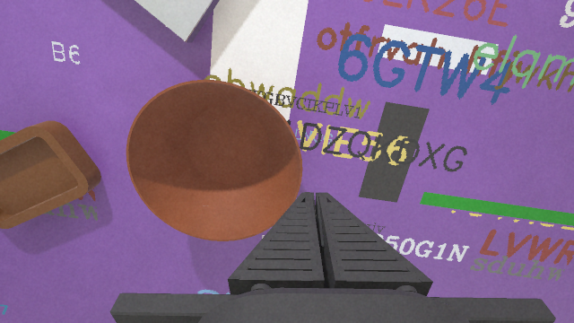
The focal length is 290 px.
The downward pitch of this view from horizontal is 68°.
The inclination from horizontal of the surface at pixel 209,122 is 0°.
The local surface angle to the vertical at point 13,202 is 90°.
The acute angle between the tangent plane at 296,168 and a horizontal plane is 71°.
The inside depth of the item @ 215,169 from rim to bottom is 3.9 cm.
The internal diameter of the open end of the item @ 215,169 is 9.8 cm.
